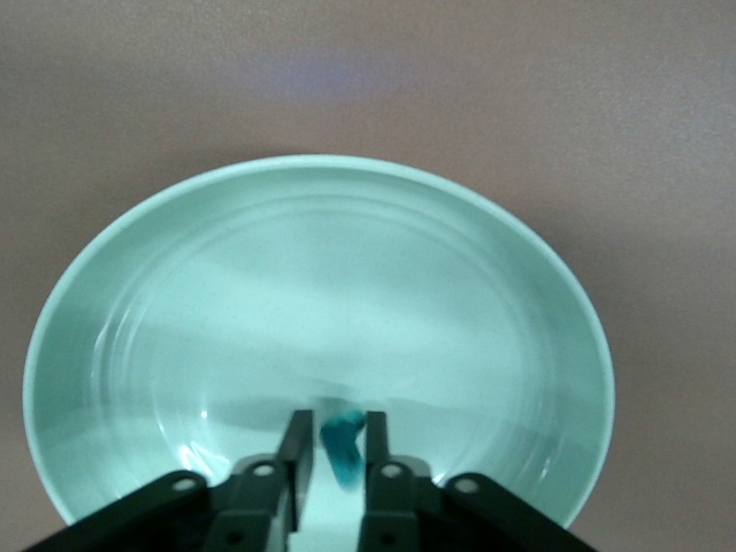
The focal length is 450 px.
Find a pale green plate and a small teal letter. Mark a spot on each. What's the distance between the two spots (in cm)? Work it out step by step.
Pale green plate: at (321, 288), depth ≈ 15.6 cm
Small teal letter: at (342, 451), depth ≈ 15.9 cm
Difference across the image ≈ 5.9 cm
Depth difference = 15.9 - 15.6 = 0.3 cm
Total distance = sqrt(difference across the image^2 + depth difference^2) = sqrt(5.9^2 + 0.3^2) = 5.9 cm
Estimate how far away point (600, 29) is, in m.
0.134
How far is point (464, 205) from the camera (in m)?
0.129
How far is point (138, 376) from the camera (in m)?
0.164
